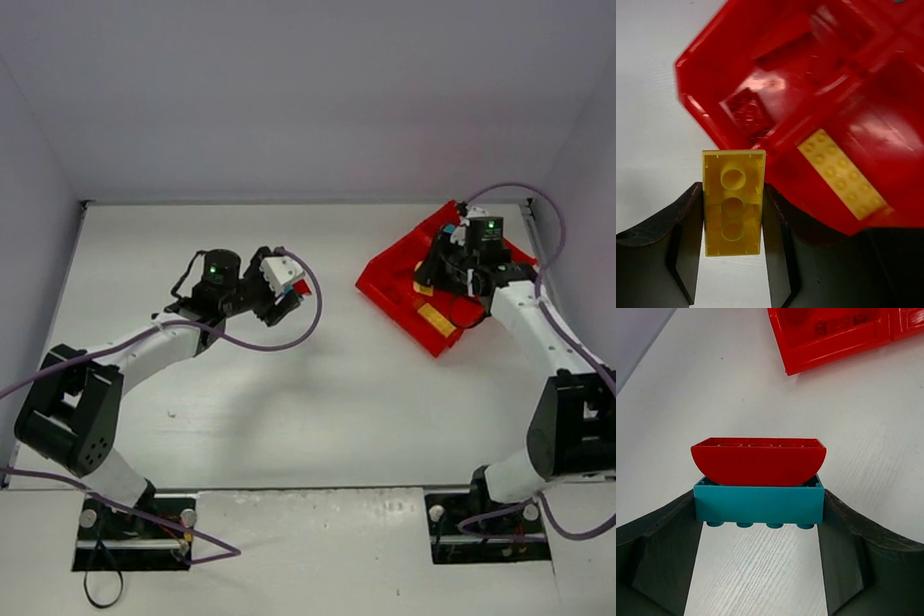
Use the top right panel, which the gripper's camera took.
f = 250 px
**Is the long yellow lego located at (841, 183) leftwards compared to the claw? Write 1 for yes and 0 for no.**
0

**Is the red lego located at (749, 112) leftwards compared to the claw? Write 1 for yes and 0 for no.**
0

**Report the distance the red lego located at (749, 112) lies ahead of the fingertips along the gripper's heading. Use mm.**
130 millimetres.

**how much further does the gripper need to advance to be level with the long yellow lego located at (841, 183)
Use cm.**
6.1 centimetres.

